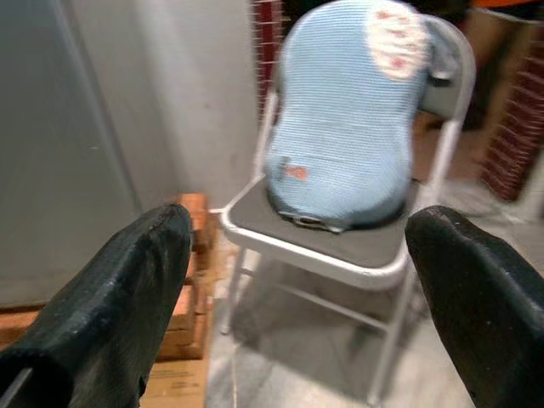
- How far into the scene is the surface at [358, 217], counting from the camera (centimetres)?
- 65.4 centimetres
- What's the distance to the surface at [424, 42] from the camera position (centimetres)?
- 64.5 centimetres
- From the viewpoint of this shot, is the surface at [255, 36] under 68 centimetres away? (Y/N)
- N
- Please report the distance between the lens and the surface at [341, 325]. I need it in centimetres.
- 93.8 centimetres
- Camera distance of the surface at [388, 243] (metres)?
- 0.633 metres
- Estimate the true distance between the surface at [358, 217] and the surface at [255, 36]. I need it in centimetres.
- 57.3 centimetres
